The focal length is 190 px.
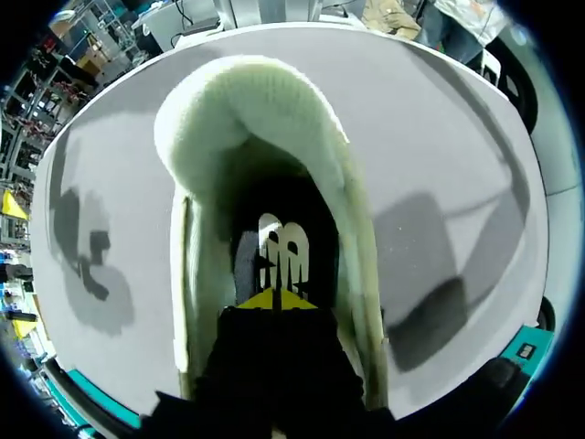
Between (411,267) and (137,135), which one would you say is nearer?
(411,267)

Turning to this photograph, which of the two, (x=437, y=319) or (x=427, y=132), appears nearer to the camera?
(x=437, y=319)

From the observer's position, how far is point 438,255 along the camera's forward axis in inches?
5.54

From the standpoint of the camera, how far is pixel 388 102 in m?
0.160

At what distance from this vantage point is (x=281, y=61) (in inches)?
6.66

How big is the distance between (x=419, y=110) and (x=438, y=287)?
0.640 feet

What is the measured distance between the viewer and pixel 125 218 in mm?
152

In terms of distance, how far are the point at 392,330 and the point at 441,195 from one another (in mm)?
139

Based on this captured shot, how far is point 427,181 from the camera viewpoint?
5.87 inches

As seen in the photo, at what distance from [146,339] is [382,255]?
251mm

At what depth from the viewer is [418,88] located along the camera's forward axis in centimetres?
16.4

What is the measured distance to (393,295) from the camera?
0.455 ft

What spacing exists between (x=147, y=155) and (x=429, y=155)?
29.5 centimetres

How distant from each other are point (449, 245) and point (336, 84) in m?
0.202

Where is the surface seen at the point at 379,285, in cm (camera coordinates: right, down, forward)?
(7.7, 5.5, 14.0)

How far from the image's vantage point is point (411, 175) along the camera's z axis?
0.150m

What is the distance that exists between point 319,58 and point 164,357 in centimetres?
37.8

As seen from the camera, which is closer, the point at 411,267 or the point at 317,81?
the point at 411,267

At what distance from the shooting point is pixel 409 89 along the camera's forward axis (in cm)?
16.3

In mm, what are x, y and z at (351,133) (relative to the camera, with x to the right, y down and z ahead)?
(59, -76, 155)

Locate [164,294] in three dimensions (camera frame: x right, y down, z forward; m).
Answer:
(-0.112, 0.070, 0.143)
